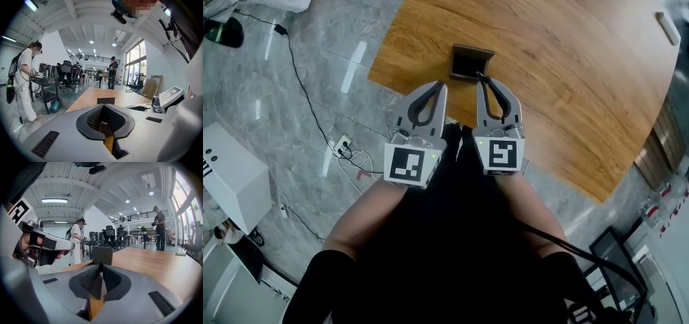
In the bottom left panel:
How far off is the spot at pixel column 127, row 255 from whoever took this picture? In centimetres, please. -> About 47.9 cm
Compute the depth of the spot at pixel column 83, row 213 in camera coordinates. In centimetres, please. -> About 270.4 cm
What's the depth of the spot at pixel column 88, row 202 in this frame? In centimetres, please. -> About 198.0 cm
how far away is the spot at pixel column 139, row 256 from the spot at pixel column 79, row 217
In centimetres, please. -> About 448.4 cm
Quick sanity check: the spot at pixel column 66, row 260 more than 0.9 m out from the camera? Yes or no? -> Yes
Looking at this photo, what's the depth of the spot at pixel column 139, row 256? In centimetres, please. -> About 41.7 cm
